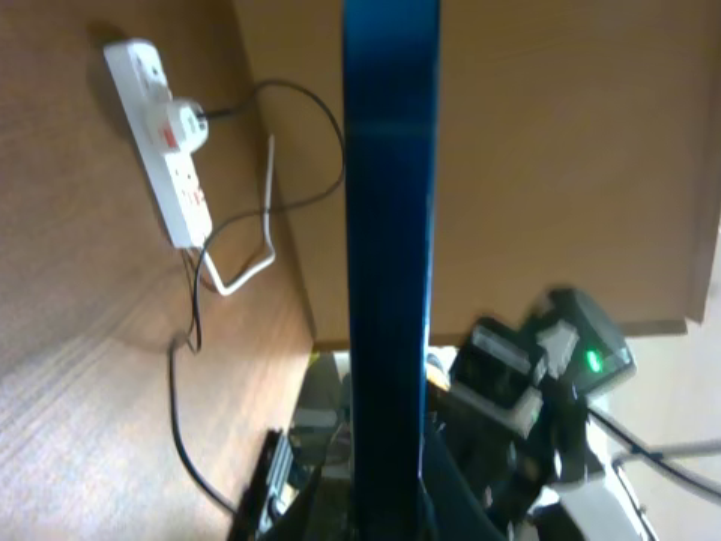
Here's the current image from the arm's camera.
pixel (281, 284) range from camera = 90.1 centimeters.
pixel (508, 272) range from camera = 95.1 centimeters.
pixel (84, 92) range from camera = 43.8 centimeters.
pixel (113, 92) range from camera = 47.8 centimeters.
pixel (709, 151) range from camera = 80.8 centimeters.
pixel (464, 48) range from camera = 78.8 centimeters.
